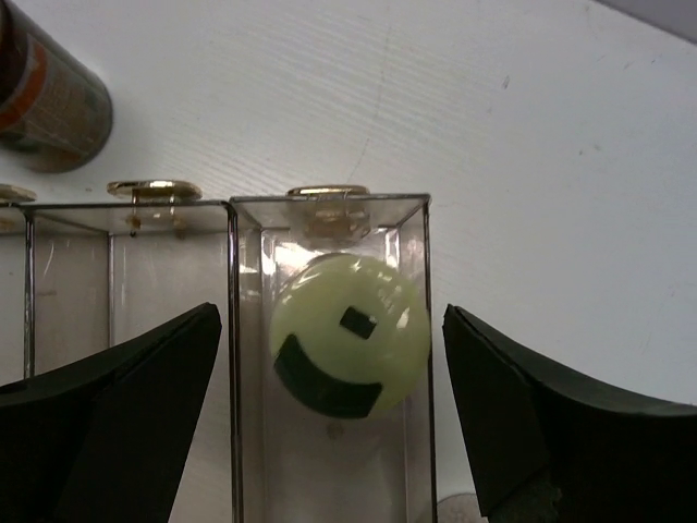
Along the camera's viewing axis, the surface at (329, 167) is 23.5 centimetres out.
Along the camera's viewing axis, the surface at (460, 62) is 24.1 centimetres out.
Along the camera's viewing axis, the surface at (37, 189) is 22.8 centimetres out.
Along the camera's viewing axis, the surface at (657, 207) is 24.3 centimetres out.
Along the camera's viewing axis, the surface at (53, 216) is 17.8 centimetres out.
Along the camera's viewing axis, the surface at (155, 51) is 23.3 centimetres out.
